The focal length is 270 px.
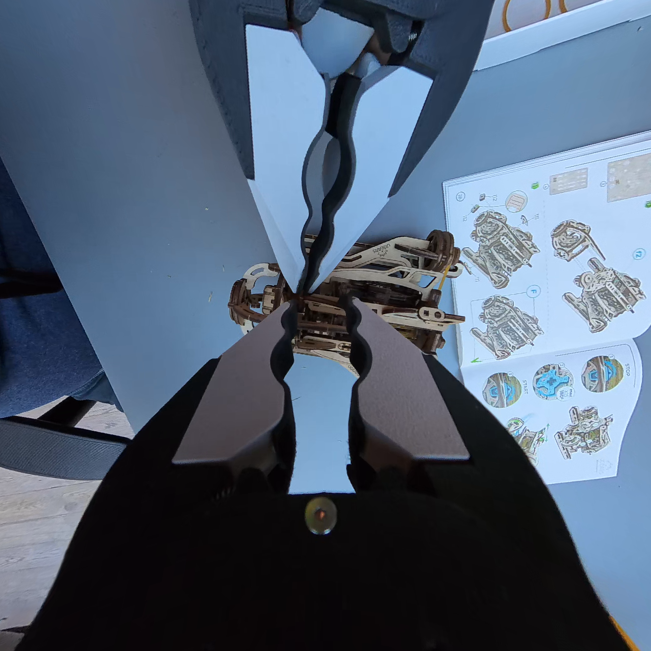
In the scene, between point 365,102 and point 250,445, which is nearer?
point 250,445

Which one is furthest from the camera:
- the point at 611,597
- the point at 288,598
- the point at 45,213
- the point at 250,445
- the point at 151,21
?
the point at 611,597

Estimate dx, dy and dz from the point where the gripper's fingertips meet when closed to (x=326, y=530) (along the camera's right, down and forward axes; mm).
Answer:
(2, 52, -102)

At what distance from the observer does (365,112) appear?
0.315 feet

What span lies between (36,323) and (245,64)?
29.8cm

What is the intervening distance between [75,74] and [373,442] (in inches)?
11.99

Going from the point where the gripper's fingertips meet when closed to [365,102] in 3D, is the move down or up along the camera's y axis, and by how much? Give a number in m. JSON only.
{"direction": "up", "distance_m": 0.064}

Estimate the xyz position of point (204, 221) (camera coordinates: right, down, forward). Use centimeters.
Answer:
(-9.6, -8.3, 21.9)

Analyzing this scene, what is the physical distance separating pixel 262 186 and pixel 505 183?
18.8 centimetres

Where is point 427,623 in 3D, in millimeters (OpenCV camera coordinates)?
(14, 42, 39)

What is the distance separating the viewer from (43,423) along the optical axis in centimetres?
41.2

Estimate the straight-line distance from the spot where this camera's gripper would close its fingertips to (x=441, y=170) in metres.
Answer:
0.141

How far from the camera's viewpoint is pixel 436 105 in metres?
0.099

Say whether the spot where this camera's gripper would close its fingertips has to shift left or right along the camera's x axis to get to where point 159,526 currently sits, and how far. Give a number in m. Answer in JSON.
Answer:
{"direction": "left", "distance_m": 0.030}

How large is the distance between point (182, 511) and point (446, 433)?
6.2cm

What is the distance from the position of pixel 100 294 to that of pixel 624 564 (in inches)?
24.33

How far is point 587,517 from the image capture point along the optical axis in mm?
292

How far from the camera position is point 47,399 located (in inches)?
12.37

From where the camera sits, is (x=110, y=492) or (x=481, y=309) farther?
(x=481, y=309)

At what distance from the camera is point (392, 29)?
0.083m

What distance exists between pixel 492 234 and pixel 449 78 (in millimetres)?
144

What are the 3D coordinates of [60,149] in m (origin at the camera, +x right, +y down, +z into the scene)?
(-0.201, -0.133, 0.207)

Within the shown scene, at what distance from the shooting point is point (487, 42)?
0.151 m

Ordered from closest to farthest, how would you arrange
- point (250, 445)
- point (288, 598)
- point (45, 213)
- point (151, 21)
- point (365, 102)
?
point (288, 598)
point (250, 445)
point (365, 102)
point (151, 21)
point (45, 213)

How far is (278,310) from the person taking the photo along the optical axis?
122mm

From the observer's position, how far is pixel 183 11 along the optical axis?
7.03 inches

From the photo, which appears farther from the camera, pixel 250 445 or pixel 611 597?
pixel 611 597
